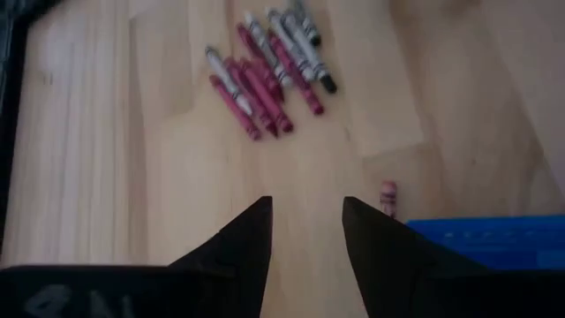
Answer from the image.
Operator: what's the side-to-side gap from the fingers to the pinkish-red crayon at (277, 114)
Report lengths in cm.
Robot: 1.6 cm to the left
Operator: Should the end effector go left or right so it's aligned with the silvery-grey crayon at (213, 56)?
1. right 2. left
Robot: 2
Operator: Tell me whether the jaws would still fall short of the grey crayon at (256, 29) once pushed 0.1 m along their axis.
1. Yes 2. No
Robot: 1
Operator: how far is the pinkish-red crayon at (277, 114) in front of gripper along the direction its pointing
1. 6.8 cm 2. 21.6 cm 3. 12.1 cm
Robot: 3
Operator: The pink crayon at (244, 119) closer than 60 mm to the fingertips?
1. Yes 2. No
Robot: 2
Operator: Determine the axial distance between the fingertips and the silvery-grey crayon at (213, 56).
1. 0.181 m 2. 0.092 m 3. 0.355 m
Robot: 1
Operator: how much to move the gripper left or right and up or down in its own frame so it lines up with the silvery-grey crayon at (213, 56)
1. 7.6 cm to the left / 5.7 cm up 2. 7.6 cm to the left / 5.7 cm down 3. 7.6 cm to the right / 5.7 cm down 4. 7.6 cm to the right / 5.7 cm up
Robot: 1
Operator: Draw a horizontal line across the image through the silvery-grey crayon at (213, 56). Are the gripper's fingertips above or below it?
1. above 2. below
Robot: 2
